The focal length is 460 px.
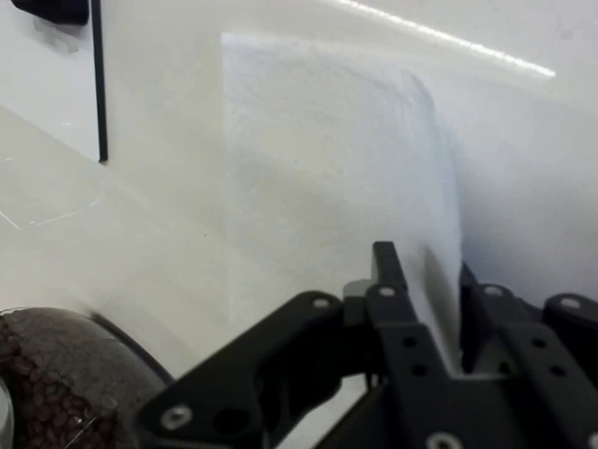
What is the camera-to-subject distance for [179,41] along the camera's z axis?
249mm

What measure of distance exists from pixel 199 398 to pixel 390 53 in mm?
144

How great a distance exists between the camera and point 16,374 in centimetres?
30.9

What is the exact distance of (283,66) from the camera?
8.32 inches

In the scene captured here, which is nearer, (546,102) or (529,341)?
(529,341)

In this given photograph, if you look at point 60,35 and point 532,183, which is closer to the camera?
point 532,183

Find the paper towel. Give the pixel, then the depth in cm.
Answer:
(312, 168), 21.8 cm

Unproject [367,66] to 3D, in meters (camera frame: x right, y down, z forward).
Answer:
(0.028, -0.064, 0.184)

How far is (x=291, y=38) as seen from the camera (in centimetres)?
20.4

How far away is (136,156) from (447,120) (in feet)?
0.695

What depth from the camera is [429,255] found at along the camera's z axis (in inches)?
7.07

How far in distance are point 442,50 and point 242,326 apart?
200 millimetres

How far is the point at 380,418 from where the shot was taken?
83mm

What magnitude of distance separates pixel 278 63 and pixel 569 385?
0.177m

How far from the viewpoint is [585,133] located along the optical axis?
0.143m

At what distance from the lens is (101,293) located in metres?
0.396

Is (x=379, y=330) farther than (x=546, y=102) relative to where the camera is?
No

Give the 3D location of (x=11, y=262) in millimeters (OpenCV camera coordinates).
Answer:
(-305, 41, 508)
